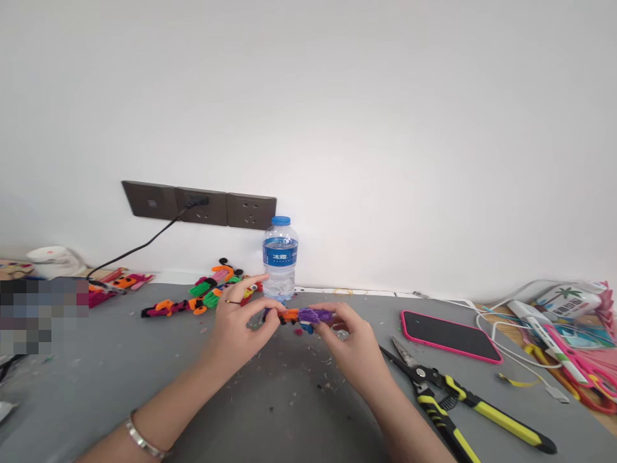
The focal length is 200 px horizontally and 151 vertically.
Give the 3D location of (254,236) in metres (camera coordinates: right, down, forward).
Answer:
(-0.107, 0.014, 0.394)

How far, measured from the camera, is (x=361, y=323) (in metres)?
0.25

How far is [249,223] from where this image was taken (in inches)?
14.28

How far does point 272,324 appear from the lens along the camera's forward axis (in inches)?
9.85

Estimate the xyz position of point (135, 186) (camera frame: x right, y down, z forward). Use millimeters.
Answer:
(-289, -98, 327)

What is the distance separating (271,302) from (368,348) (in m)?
0.14

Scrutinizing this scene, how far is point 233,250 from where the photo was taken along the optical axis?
1.372ft

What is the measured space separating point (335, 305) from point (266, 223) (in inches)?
8.19

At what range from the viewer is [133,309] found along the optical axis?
34.4cm

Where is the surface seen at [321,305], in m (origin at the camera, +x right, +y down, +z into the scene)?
(0.018, 0.138, 0.283)

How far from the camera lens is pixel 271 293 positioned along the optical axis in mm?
387

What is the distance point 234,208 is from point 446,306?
0.53m

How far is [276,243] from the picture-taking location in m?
0.34

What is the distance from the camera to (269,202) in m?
0.34

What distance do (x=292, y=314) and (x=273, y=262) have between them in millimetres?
111

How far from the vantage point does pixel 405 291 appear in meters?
0.49

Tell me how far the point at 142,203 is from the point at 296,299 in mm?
375
